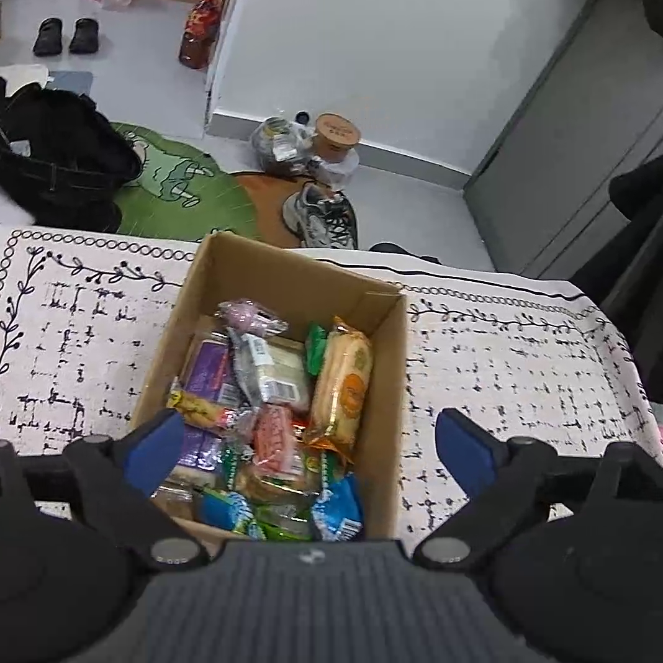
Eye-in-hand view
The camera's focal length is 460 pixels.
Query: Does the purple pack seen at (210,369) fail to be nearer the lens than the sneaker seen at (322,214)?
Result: no
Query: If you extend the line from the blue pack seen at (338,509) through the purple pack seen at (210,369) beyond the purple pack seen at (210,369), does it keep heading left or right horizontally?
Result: left
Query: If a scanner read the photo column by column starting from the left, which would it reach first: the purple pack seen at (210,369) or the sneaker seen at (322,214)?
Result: the purple pack
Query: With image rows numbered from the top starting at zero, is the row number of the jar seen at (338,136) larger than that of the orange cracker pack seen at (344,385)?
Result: no
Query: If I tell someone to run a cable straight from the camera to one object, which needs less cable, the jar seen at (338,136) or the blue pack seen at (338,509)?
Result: the blue pack
